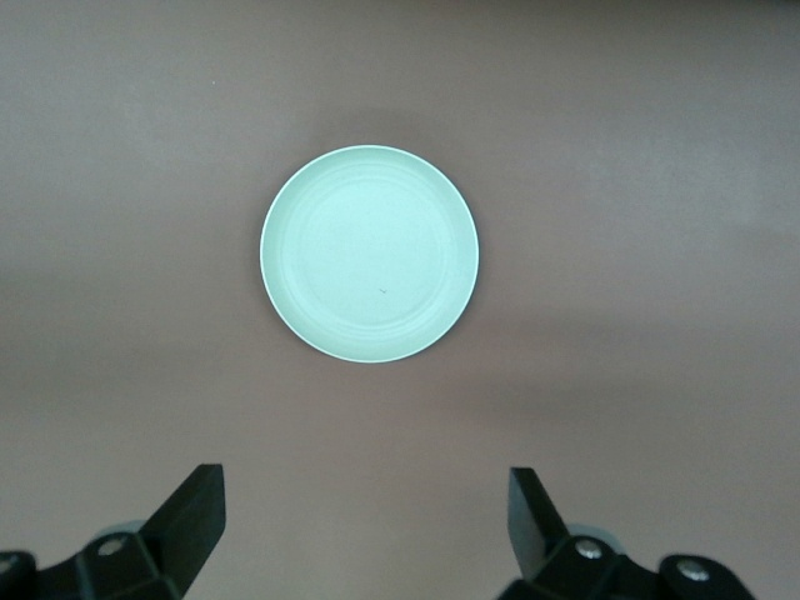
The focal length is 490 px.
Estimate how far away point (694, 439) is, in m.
0.558
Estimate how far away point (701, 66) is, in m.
0.493
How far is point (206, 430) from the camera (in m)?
0.547
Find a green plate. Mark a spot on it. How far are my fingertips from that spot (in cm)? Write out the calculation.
Where the fingertips would meet: pixel (371, 478), depth: about 16.4 cm
Green plate: pixel (370, 238), depth: about 50.8 cm
Forward = object depth - fingertip depth = 50.8 - 16.4 = 34.4 cm
Right of the fingertips: about -2.3 cm
Down from the fingertips: about -12.7 cm
Distance = sqrt(forward^2 + right^2 + down^2) = sqrt(34.4^2 + (-2.3)^2 + (-12.7)^2) = 36.7 cm
